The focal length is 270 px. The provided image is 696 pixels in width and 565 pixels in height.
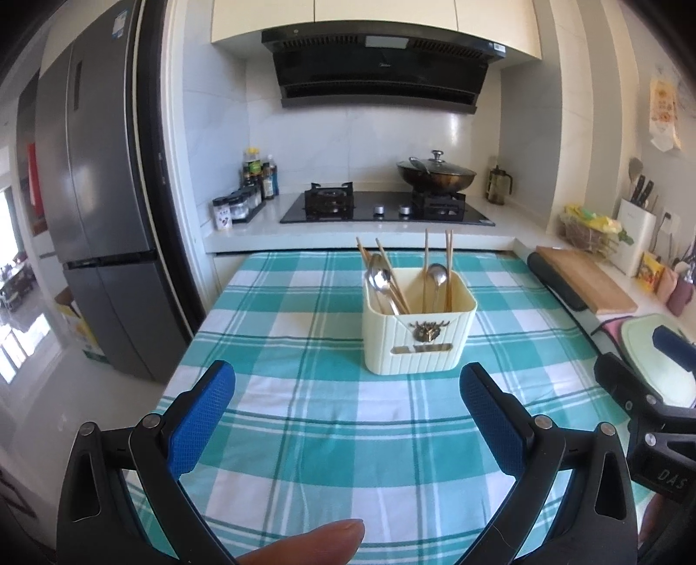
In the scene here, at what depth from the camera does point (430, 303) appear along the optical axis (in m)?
0.44

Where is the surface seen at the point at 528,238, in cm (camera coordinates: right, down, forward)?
(62.1, -16.6, 74.9)

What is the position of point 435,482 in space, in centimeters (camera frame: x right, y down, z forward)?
(11.1, 24.0, 25.4)

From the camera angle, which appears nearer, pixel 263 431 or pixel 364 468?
pixel 364 468

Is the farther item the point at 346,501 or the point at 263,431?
the point at 263,431

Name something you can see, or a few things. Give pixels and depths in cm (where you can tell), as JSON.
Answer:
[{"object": "teal checked tablecloth", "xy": [304, 434], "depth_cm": 32.5}, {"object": "cream utensil holder", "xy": [419, 330], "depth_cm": 35.5}, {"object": "lidded wok", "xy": [435, 174], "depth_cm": 83.1}, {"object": "gas hob", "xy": [386, 208]}, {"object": "fridge", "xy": [100, 217]}]

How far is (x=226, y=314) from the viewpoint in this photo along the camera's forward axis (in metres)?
0.55

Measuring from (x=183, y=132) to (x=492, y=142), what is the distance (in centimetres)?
135.8

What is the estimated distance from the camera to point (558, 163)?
2.240 ft

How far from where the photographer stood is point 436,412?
346mm

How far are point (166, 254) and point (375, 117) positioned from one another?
3.451 feet

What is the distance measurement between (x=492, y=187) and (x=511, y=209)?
149mm

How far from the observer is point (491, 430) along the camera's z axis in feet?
0.25

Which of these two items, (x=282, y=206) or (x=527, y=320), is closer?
(x=527, y=320)

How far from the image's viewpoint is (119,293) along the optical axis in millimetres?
844

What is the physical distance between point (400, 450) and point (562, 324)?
48.8cm

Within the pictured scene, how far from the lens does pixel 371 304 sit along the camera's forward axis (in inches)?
16.52

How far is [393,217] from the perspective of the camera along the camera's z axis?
87.4 cm
